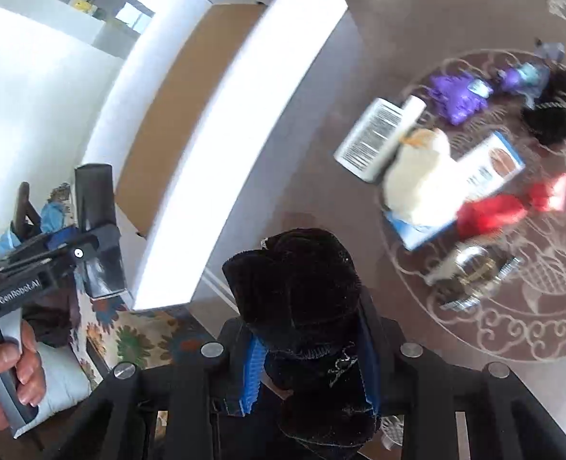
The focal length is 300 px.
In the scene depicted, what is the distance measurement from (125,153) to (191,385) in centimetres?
57.2

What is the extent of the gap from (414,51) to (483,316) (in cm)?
30.4

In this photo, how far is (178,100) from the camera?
1.519 ft

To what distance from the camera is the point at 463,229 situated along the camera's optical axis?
231mm

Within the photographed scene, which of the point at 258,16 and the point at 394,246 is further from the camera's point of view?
the point at 258,16

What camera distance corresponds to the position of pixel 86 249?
0.621 feet

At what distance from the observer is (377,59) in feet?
0.977

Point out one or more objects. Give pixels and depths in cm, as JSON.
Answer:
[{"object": "red packet", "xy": [507, 204], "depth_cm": 20.6}, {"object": "black scrunchie", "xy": [299, 293], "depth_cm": 9.7}]

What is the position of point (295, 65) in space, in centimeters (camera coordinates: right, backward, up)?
(1.2, -32.5, 20.3)

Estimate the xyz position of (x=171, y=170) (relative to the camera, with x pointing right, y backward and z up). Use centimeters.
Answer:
(-18.4, -45.1, 9.5)

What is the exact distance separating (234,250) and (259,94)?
0.651ft

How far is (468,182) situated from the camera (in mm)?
227

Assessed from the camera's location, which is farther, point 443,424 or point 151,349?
point 151,349

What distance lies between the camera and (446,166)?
7.85 inches

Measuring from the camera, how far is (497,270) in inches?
7.85

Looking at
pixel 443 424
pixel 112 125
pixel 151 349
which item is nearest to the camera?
pixel 443 424

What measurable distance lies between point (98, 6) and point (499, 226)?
4.552 metres

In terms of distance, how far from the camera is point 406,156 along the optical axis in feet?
0.766
